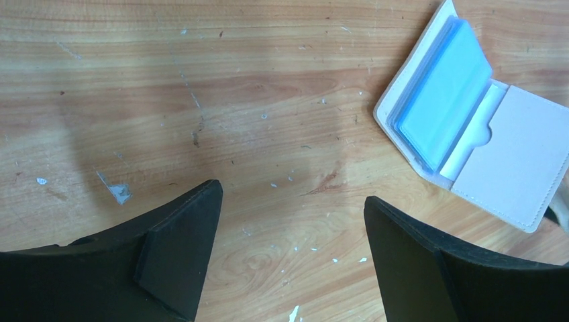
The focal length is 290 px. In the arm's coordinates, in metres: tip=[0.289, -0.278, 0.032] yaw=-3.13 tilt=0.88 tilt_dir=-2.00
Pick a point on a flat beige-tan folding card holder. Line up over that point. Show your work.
Flat beige-tan folding card holder: at (520, 157)
Going straight down, the gripper lands at: (270, 191)
Offset right in the image ≈ 0.174 m
Offset up in the image ≈ 0.020 m
Image right, in the arm's axes = (cos(yaw), sin(yaw)) = (cos(-3.13), sin(-3.13)) = (-1.000, -0.012)
Image up, in the arm's axes = (-sin(yaw), cos(yaw)) = (0.012, -1.000)
Move = offset right × image right + offset up × image up = 0.174 × (-1.000, -0.012) + 0.020 × (0.012, -1.000) = (-0.174, -0.022) m
New position = tip + move = (0.289, -0.278) + (-0.174, -0.022) = (0.115, -0.300) m
Distance to move = √((-0.174)² + (-0.022)²) = 0.175 m
Lined up to begin with (within 0.02 m)? 0.175 ≥ 0.02, so no
